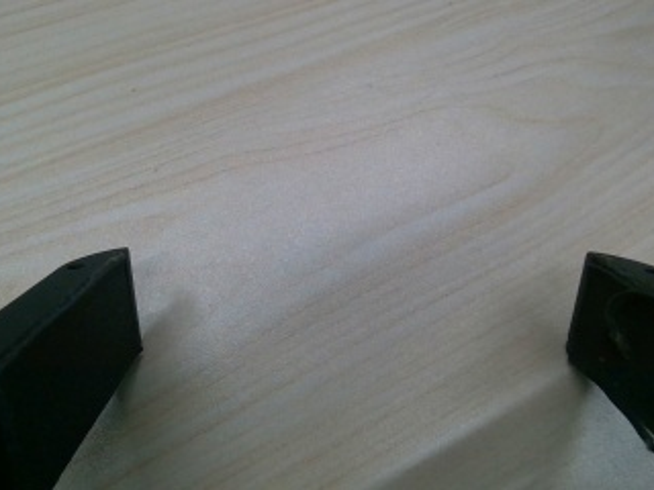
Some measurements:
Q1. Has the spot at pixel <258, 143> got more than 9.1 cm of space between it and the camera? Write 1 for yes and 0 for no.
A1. 1

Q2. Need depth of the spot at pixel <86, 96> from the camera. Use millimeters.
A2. 131 mm.

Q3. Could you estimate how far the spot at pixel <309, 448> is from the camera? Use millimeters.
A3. 94 mm.

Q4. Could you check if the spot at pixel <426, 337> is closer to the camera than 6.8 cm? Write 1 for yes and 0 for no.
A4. 0

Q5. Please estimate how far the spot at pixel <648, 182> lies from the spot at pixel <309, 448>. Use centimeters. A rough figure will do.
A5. 11 cm.

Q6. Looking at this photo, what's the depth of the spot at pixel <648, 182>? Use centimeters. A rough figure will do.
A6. 12 cm.

